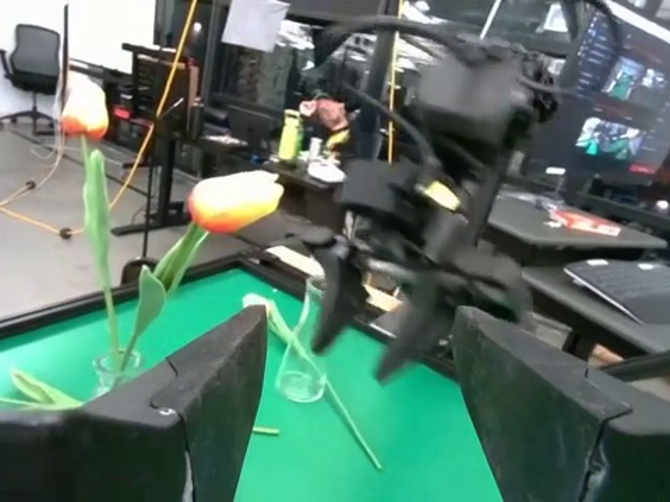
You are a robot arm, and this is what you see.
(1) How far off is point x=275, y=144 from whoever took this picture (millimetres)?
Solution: Approximately 2414mm.
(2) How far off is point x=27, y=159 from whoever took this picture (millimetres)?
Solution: Approximately 3613mm.
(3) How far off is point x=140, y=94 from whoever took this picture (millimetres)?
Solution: Approximately 2324mm.
